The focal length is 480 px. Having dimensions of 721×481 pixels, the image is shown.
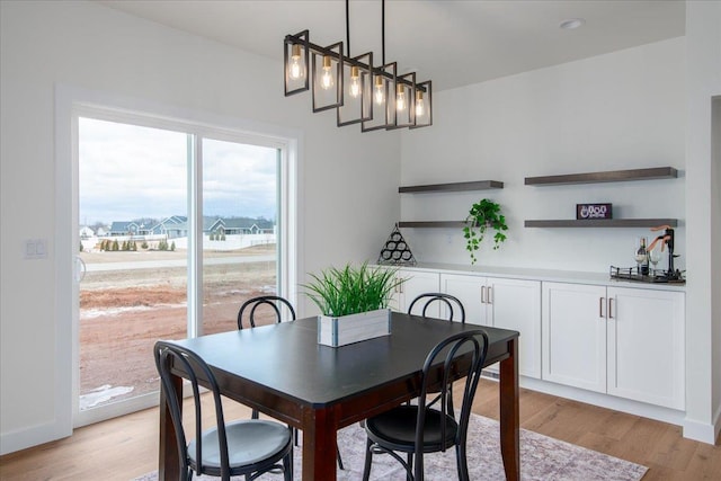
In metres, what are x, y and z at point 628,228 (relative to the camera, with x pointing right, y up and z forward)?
(2.12, 0.10, 3.80)

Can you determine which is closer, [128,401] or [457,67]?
[128,401]

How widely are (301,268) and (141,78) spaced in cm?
194

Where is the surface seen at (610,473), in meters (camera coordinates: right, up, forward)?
(1.33, -1.24, 2.55)

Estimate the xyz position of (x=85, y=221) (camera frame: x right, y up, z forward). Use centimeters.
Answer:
(-183, 13, 317)

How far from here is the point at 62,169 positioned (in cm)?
295

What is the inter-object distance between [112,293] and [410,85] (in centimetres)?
242

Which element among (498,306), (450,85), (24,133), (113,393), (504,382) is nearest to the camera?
(504,382)

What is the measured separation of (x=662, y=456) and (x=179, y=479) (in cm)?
262

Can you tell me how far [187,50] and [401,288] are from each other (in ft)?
9.02

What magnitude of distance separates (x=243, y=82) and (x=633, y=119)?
3.14m

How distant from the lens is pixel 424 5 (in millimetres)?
3105

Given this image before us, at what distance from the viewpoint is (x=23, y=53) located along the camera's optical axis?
279cm

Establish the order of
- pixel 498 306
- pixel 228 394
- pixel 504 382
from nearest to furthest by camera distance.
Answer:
pixel 228 394 < pixel 504 382 < pixel 498 306

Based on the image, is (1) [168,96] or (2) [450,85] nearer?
(1) [168,96]

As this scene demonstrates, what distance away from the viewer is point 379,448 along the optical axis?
2109 mm

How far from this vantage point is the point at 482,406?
3.54 meters

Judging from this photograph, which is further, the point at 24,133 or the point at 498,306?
the point at 498,306

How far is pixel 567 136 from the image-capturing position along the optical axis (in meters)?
4.17

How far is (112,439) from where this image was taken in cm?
293

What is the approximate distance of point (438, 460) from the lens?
2.69 metres

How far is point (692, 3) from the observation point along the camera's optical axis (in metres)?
2.93

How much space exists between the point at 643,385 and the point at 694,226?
3.72 ft
